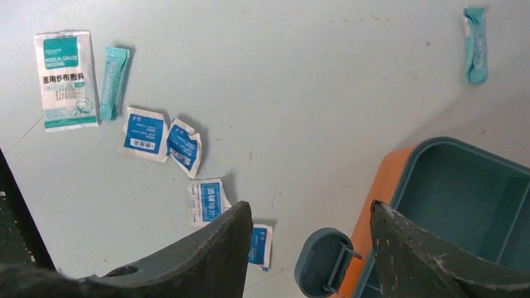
With the gripper at the image centre, which of its sides is more likely to bump the small teal packet at (116, 70), right or left? Return JSON. Answer: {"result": "left"}
Starting at the middle of the photo, does the path to the long packet at (63, 48) head towards or away from the left border? Return JSON. Answer: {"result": "towards"}
